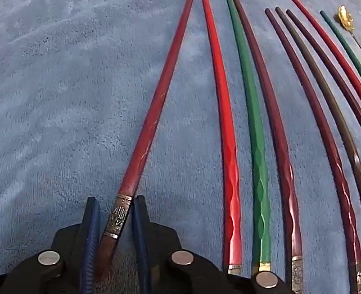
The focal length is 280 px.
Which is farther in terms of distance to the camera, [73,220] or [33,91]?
[33,91]

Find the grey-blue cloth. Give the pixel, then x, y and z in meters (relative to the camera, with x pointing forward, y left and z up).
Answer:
(7, 74), at (0.140, 0.104, 0.044)

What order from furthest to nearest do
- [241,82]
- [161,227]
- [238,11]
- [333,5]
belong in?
1. [333,5]
2. [238,11]
3. [241,82]
4. [161,227]

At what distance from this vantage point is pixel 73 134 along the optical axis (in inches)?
5.23

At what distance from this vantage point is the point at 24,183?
117 mm

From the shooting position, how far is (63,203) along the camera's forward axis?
11.8 centimetres

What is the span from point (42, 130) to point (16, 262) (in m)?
0.069

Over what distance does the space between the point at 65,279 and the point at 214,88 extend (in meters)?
0.130

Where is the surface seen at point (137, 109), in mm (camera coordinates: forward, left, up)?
(146, 23, 20)

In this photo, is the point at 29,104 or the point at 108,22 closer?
the point at 29,104

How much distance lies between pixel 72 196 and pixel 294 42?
0.646 ft

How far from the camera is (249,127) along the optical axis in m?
0.155

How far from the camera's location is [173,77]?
0.160 m

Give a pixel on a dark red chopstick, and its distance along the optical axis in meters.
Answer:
(162,88), 0.155 meters

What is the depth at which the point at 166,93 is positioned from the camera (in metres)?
0.154

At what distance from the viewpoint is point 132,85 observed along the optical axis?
15.2 centimetres

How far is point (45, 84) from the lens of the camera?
0.467ft

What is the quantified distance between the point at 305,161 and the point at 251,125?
0.040 m

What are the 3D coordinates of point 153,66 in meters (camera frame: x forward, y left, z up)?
(0.161, 0.015, 0.048)
